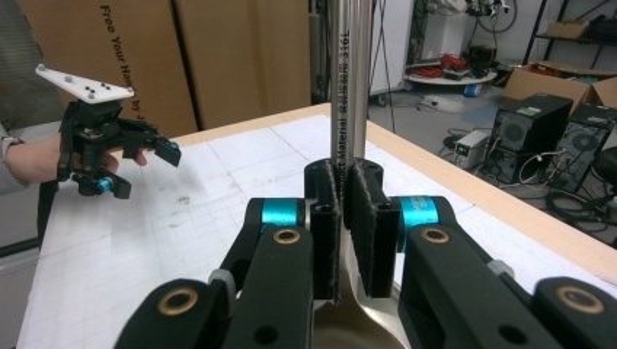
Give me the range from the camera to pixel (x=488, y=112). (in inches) Roughly 92.6 inches from the viewpoint.
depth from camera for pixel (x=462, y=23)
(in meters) Pixel (x=462, y=23) sits about 2.716 meters away.
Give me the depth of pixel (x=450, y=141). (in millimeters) Depth: 1957 millimeters.
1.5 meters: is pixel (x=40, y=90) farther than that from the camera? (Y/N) Y
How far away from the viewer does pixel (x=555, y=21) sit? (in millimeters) Somewhere near 2566 millimeters.
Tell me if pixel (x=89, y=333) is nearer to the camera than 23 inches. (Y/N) Y
